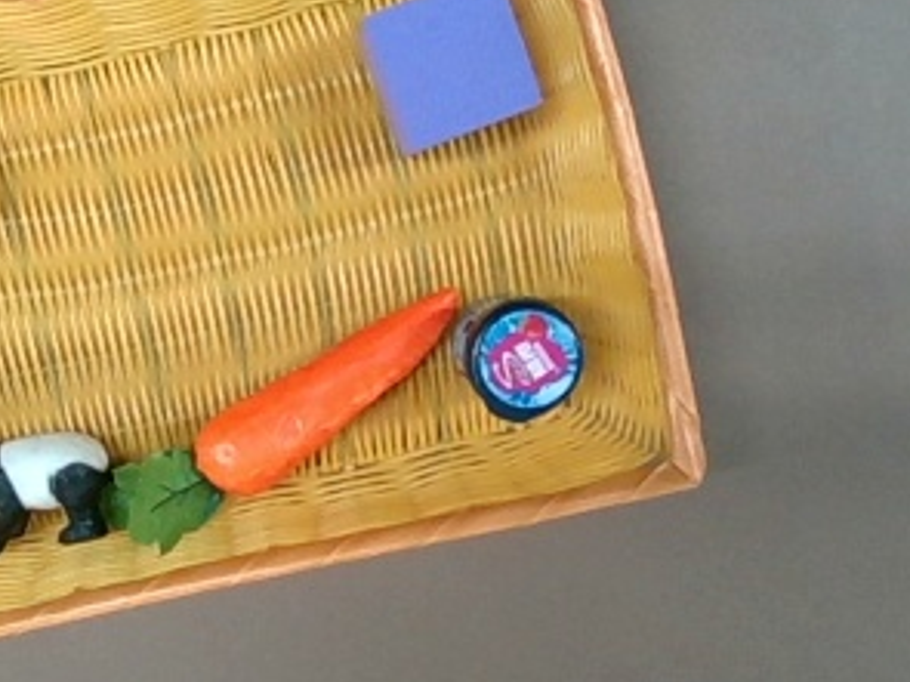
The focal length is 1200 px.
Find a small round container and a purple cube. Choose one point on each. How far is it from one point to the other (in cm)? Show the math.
Small round container: at (519, 350), depth ≈ 49.1 cm
Purple cube: at (445, 50), depth ≈ 50.4 cm
Gap in the image plane ≈ 12.9 cm
Depth gap = 50.4 - 49.1 = 1.3 cm
Total distance = √(gap in the image plane² + depth gap²) = √(12.9² + 1.3²) = 13.0 cm
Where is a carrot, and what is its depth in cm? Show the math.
Position in the image: (266, 433)
Opposite edges: (207, 475), (459, 307)
Apparent size = √((459 - 207)² + (475 - 307)²) = 303 px
Real size ≈ 13.8 cm
Depth = focal length × real size / apparent size = 1200 × 13.8 / 303 = 54.7 cm
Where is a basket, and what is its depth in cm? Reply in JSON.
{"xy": [205, 205], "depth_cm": 57.0}
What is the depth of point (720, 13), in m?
0.569
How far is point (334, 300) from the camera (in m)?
0.572
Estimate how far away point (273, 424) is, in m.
0.543
